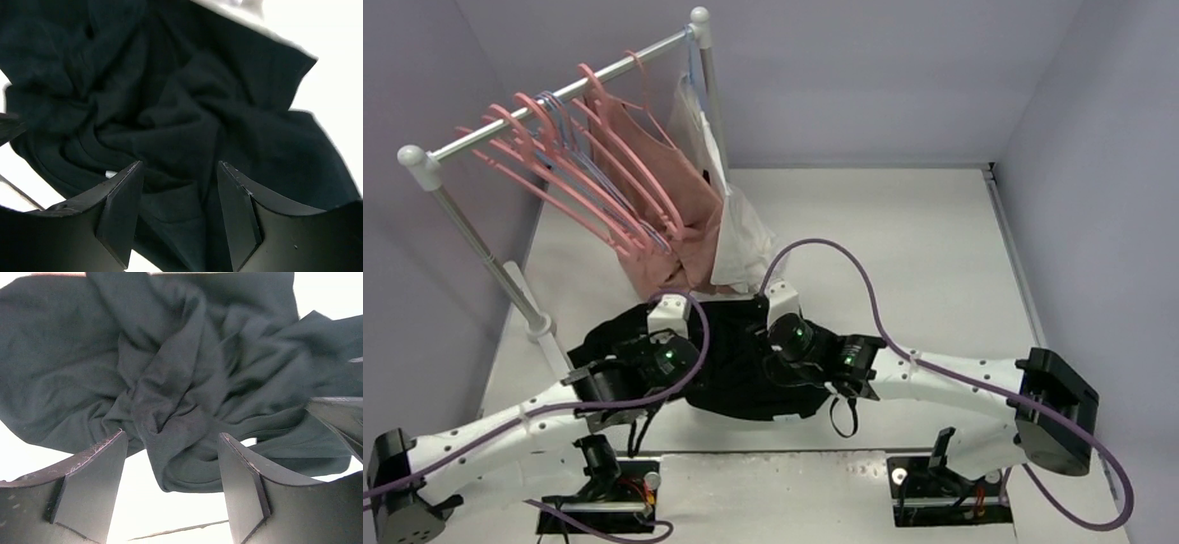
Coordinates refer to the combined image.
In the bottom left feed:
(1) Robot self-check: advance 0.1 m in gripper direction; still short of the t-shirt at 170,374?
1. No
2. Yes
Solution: 1.
